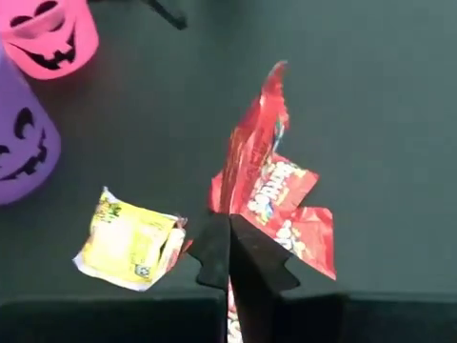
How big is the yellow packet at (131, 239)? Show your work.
Physical size ≈ 6.4 cm
Edge pixels: (114, 283), (145, 208)
Size in the image = sqrt((145 - 114)^2 + (283 - 208)^2) = 81 px
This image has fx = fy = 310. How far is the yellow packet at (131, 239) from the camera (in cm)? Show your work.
Distance from the camera = focal length * physical size / size in the image = 310 * 6.4 / 81 = 24.5 cm
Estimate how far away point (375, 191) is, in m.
0.249
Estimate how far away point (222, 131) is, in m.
0.305
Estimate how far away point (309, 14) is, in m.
0.370
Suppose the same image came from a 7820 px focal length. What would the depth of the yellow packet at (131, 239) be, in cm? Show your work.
Distance from the camera = focal length * physical size / size in the image = 7820 * 6.4 / 81 = 617.9 cm
